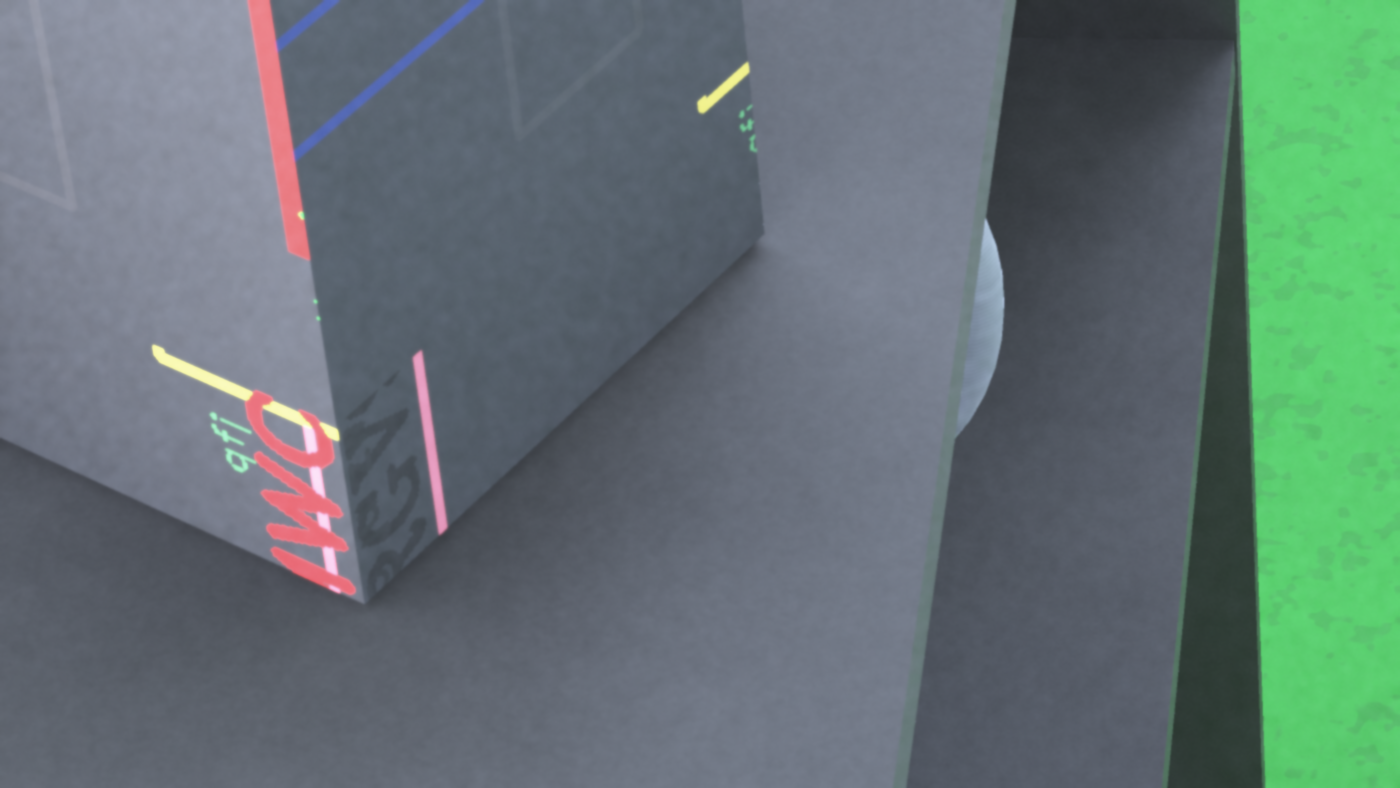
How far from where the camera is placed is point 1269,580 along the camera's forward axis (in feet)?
4.143

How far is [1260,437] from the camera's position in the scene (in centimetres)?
129.6

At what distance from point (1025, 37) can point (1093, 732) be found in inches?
6.40

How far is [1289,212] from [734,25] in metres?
0.762

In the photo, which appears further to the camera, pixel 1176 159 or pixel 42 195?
pixel 1176 159

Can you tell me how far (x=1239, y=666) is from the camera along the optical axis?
3.611ft

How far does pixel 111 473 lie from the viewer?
1.951 feet

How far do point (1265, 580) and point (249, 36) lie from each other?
0.742m

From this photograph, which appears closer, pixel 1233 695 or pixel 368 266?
pixel 368 266

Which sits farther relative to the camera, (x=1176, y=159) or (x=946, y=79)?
(x=1176, y=159)

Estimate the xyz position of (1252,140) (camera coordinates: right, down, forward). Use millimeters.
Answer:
(120, -55, 1370)

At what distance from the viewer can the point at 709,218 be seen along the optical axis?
0.607m

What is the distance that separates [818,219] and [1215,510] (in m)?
0.466

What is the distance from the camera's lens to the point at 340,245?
1.828 feet

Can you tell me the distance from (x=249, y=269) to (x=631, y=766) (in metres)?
0.056

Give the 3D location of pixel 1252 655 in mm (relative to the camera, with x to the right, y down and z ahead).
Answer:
(96, 46, 1099)

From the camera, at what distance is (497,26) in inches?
22.27

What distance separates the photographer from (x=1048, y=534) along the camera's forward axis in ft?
3.034

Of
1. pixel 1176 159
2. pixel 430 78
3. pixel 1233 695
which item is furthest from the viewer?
pixel 1233 695

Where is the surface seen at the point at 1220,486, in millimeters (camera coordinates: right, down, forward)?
(89, 16, 1074)

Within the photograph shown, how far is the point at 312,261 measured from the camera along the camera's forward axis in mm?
554

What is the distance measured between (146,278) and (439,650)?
43 mm

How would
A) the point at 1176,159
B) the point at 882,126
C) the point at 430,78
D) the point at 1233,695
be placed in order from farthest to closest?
the point at 1233,695, the point at 1176,159, the point at 882,126, the point at 430,78
